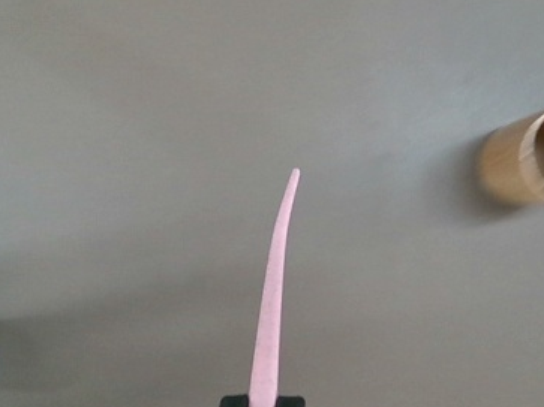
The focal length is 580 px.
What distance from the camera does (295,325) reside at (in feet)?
1.943

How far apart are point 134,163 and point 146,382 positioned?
228 mm

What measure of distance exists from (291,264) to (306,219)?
0.048 metres

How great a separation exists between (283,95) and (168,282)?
225mm

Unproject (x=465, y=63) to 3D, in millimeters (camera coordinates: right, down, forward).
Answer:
(193, -140, 572)

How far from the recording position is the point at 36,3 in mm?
609

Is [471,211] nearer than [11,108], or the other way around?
[471,211]

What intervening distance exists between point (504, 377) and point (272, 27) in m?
0.427

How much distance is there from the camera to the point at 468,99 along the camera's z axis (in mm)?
572

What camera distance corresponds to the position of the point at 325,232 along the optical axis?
0.588 meters

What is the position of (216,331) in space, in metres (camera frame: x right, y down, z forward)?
(-0.057, 0.132, 0.600)

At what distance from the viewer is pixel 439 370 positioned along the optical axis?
0.580m

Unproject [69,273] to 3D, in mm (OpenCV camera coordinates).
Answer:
(-210, 73, 612)

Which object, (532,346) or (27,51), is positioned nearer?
(532,346)

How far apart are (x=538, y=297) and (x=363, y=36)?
0.317 m

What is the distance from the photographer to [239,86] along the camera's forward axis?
59.3 cm

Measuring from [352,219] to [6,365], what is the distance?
0.396m

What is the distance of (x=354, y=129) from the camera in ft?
1.913

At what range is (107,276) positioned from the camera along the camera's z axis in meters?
0.609

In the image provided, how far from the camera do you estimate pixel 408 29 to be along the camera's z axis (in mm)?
576
